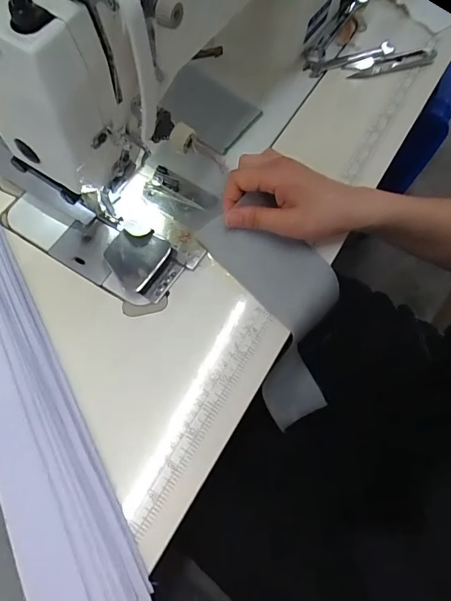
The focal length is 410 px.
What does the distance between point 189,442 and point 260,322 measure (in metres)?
0.12

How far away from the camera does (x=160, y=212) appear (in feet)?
1.35

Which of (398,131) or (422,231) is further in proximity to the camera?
(398,131)

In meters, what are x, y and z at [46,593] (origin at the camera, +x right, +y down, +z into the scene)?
(-0.123, 0.201, 0.279)

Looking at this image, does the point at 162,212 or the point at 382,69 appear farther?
the point at 382,69

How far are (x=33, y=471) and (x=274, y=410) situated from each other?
329mm

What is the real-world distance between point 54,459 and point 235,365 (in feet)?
0.53

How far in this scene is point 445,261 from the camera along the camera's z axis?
0.43 m

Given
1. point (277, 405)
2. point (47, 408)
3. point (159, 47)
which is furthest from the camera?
point (277, 405)

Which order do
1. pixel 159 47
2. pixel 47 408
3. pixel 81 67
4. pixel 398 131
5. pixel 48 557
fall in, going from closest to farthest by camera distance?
pixel 81 67, pixel 159 47, pixel 48 557, pixel 47 408, pixel 398 131

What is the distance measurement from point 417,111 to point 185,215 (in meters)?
0.31

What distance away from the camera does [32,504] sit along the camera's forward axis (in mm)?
300

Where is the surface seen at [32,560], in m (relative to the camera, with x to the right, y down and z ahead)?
(-0.135, 0.182, 0.285)

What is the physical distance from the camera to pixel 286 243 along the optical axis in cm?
39.9

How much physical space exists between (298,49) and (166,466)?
0.48m

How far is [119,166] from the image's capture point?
1.054 feet

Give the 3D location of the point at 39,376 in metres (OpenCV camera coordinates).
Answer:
(-0.156, 0.064, 0.341)

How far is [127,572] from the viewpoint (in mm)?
297

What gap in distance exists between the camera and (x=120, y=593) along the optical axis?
11.38 inches

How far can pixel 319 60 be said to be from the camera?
496 mm

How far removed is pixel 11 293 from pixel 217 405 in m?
0.21

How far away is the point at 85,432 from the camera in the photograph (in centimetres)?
33.0

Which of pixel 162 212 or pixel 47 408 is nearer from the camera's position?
pixel 47 408
